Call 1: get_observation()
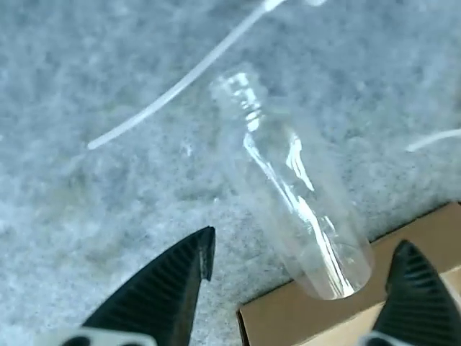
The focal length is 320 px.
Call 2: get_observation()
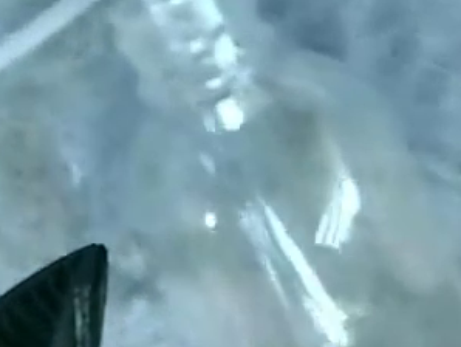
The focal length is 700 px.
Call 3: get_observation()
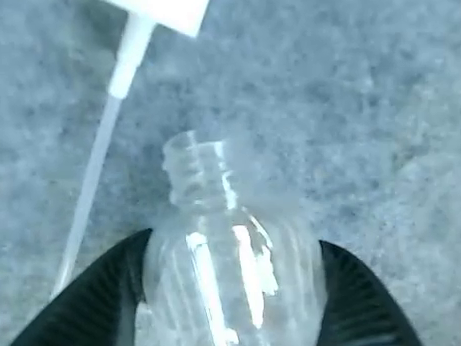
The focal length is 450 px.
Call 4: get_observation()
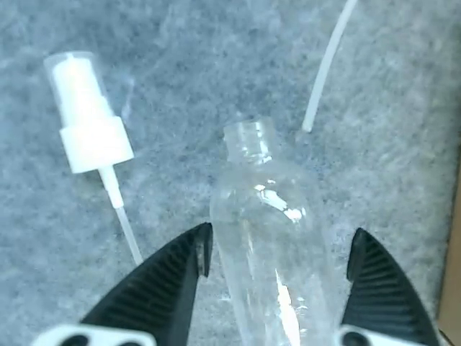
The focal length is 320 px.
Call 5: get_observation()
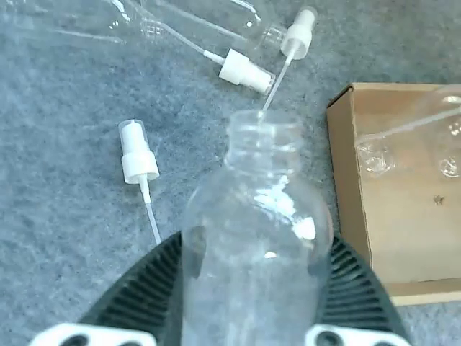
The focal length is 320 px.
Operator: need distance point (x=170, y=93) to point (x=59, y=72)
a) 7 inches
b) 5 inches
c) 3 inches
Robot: c
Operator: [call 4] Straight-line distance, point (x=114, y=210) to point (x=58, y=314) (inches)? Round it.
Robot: 2 inches
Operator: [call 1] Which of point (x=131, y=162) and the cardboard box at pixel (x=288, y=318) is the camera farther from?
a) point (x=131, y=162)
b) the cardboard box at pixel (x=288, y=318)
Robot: b
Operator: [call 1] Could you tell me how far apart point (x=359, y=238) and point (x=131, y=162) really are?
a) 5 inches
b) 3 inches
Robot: a
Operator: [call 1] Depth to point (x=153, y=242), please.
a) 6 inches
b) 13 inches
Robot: a
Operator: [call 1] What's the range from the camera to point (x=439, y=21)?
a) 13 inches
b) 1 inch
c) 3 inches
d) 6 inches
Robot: d
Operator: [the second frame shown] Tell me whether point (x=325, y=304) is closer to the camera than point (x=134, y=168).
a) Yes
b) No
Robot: b
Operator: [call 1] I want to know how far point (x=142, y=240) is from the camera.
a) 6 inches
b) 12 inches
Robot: a
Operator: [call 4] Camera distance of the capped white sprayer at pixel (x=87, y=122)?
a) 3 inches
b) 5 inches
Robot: b
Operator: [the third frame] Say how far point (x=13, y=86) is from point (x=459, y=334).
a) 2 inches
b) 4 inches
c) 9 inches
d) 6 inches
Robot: d
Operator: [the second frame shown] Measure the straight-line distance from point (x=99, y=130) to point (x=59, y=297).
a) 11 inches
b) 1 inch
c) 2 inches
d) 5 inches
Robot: b
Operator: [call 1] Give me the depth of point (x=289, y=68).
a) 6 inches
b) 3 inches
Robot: a
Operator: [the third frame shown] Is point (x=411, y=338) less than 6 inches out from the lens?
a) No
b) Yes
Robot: b
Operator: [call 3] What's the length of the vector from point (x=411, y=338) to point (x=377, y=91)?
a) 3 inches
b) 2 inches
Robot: b
